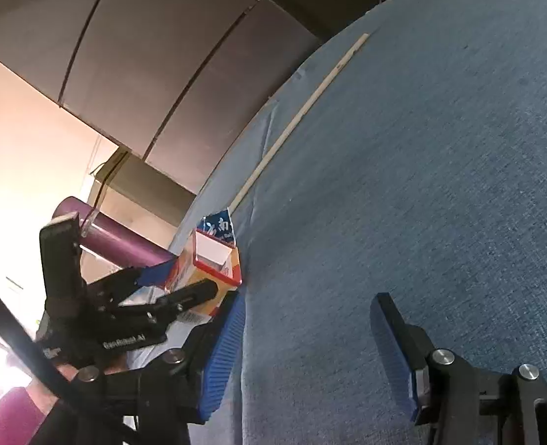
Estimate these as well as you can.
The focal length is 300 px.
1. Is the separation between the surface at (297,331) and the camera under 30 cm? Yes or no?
Yes.
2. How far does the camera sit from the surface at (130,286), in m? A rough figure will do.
Its depth is about 0.27 m.
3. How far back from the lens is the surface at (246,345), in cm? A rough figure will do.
About 22 cm.
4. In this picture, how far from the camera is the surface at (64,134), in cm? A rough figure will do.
Approximately 155 cm.
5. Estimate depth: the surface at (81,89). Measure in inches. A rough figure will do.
Roughly 26 in from the viewpoint.
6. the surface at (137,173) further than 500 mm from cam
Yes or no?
Yes.
